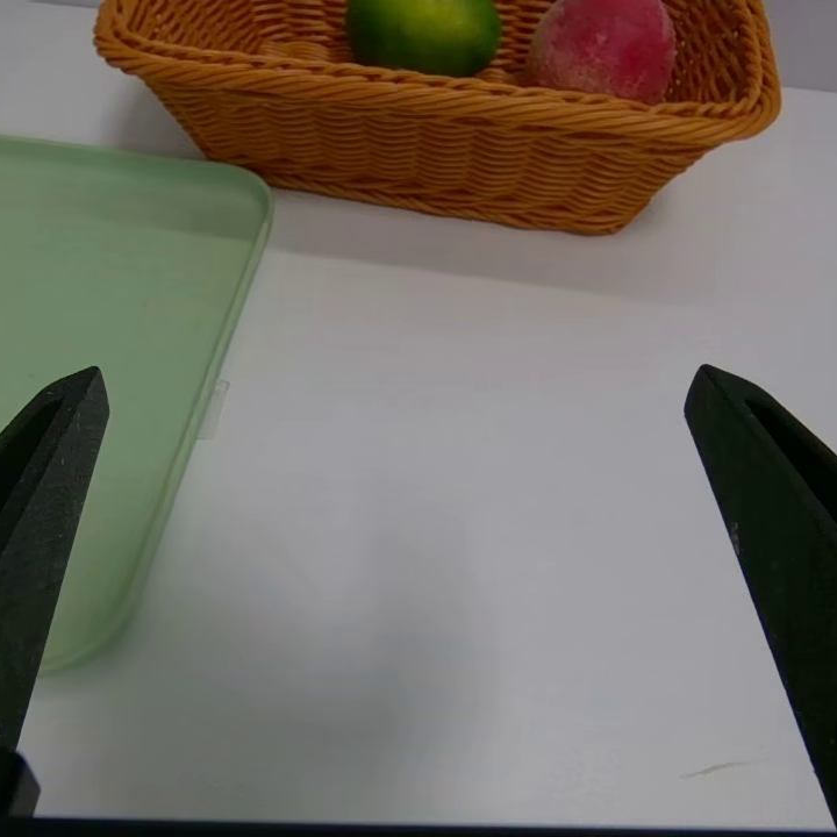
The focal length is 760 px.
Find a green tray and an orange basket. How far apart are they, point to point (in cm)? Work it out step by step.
Green tray: at (51, 257), depth ≈ 36.4 cm
Orange basket: at (486, 149), depth ≈ 33.3 cm
Difference in the image plane ≈ 20.8 cm
Depth difference = 36.4 − 33.3 = 3.1 cm
Straight-line distance = √(difference in the image plane² + depth difference²) = √(20.8² + 3.1²) = 21.0 cm
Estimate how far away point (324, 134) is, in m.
0.346
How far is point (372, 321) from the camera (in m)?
0.345
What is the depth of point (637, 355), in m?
0.335
